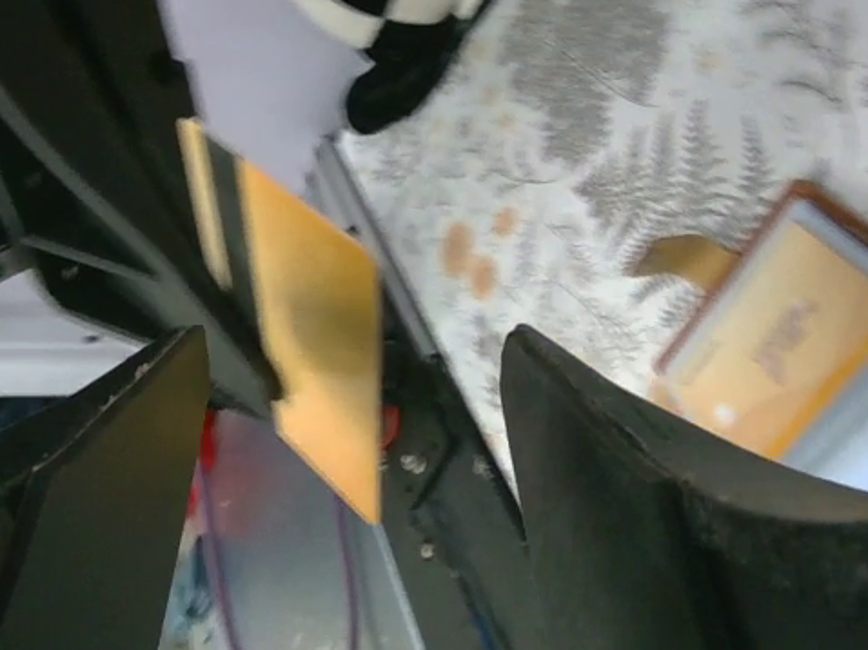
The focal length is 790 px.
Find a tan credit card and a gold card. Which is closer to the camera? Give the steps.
Tan credit card: at (287, 262), depth ≈ 15.4 cm
Gold card: at (805, 320), depth ≈ 28.1 cm
Comparison: 15.4 < 28.1
Closer to the camera: tan credit card
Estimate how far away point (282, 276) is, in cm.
15.8
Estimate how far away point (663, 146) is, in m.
0.38
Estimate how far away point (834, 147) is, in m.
0.30
